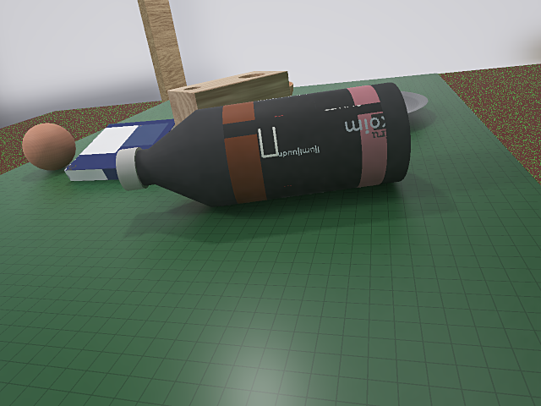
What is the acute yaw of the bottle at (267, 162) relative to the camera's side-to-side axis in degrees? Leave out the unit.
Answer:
2
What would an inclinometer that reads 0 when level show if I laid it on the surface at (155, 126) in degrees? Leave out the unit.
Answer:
15
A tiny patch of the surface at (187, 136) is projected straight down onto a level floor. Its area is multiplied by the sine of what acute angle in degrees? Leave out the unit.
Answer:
39
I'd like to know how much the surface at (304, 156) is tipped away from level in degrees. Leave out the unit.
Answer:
84
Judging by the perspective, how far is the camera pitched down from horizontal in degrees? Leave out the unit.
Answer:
25
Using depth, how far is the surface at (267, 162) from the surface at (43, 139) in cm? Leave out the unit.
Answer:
28.6
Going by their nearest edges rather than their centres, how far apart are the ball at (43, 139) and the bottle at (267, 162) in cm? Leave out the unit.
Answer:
17.0
